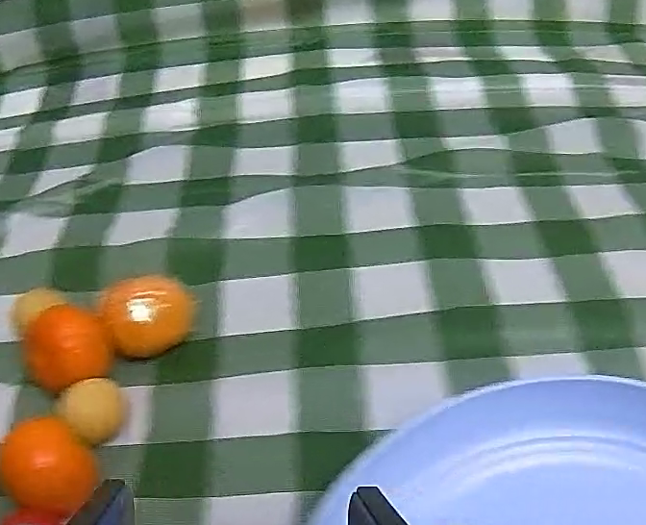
Which object lies further away from the lens, point (504, 287) or point (305, 484)? point (504, 287)
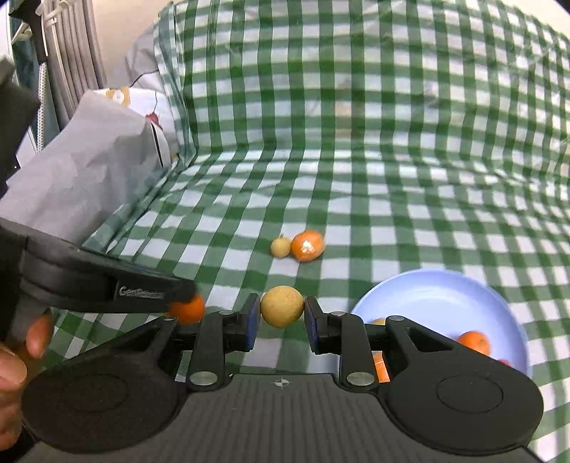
Which object lies further away from the lens, point (227, 33) or point (290, 273)? point (227, 33)
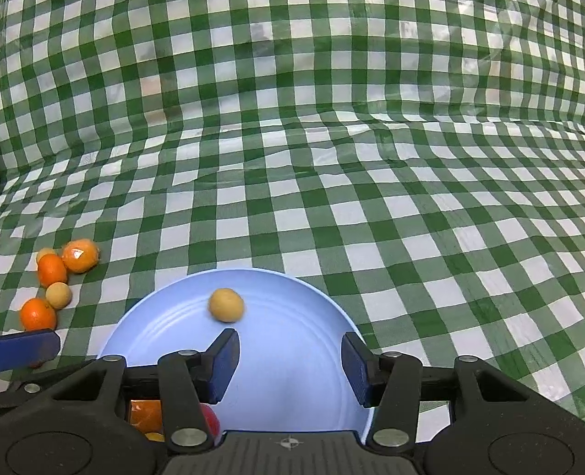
Which object lies further away from the lens, point (434, 105) or point (191, 465)? point (434, 105)
